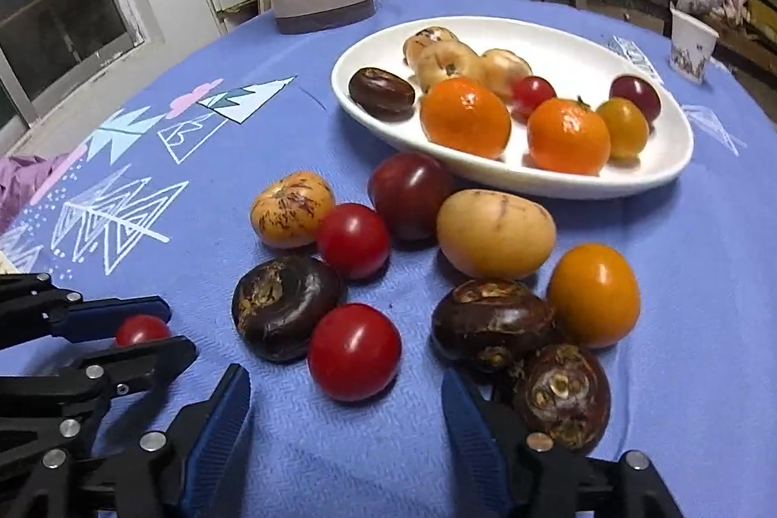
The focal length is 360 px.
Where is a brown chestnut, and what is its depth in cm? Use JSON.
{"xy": [280, 300], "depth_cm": 13.4}
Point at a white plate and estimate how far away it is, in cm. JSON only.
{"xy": [580, 67], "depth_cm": 22.7}
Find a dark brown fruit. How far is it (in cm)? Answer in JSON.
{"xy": [563, 395], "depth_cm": 9.1}
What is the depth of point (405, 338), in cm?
13.8
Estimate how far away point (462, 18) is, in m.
0.26
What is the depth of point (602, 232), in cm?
14.6
